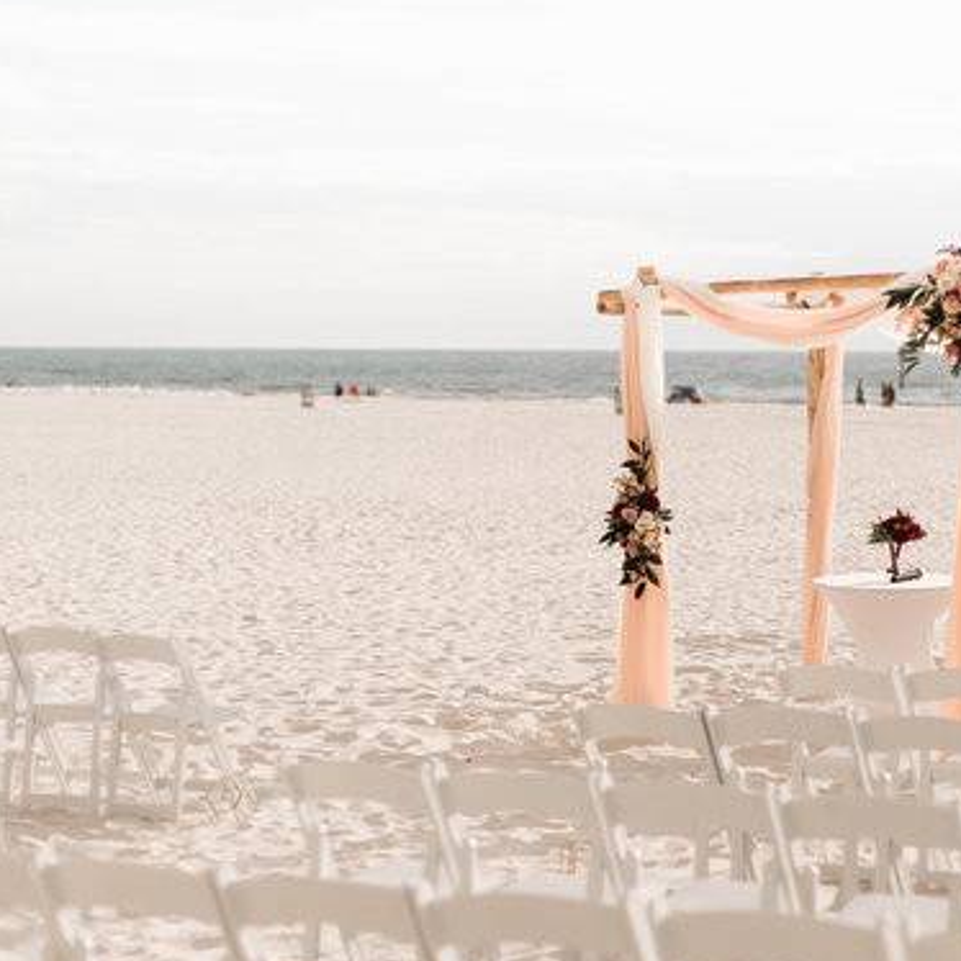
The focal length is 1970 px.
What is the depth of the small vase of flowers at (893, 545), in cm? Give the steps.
Edges: (899, 507), (899, 583)
Real size ≈ 38.0 cm
Apparent size = 583 − 507 = 76 px
Distance from the camera = focal length × real size / apparent size = 1970 × 38.0 / 76 = 985.0 cm
